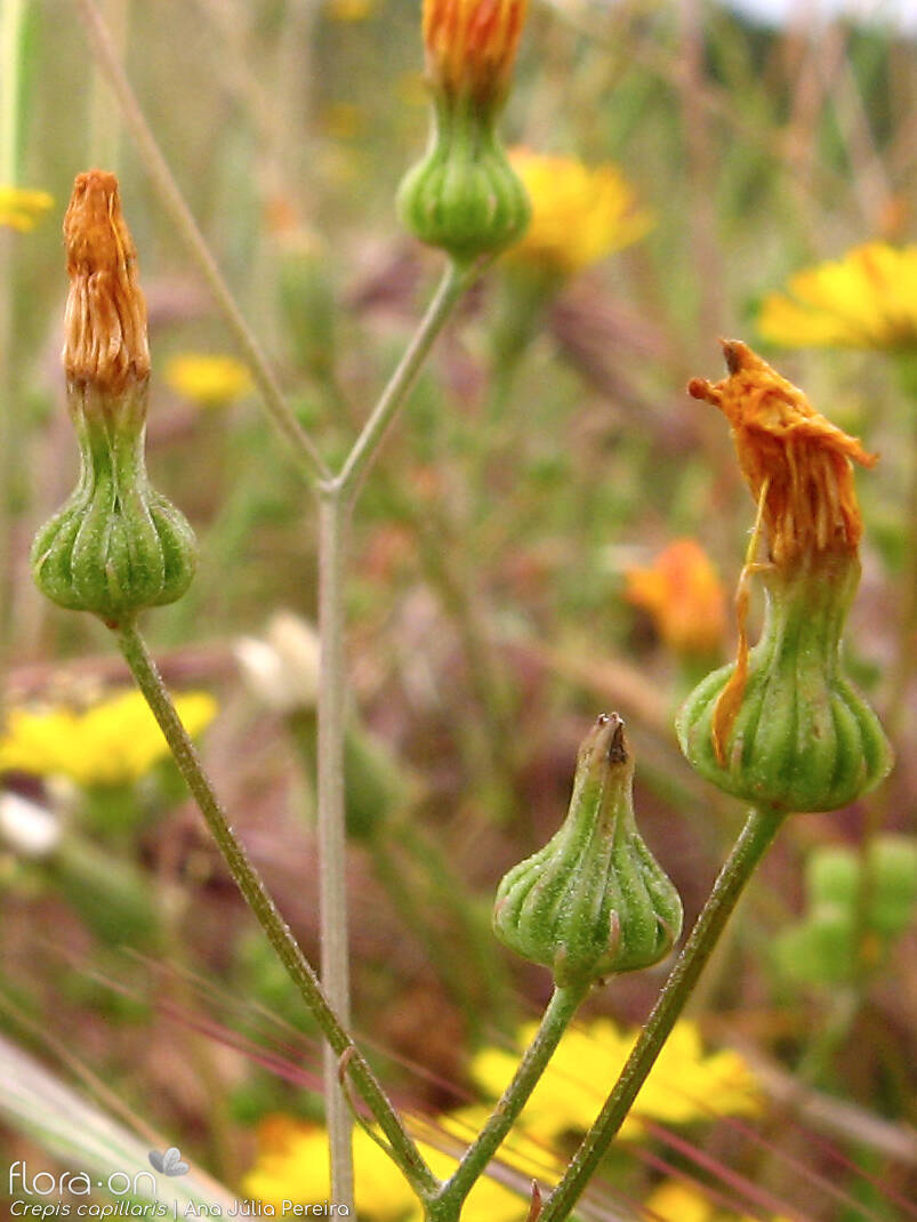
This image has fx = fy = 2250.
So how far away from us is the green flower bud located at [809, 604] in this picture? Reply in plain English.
Maybe 0.062 m.
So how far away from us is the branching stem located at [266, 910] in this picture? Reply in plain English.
Maybe 0.063 m.
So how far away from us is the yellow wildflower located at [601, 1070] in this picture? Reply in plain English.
Maybe 0.088 m.
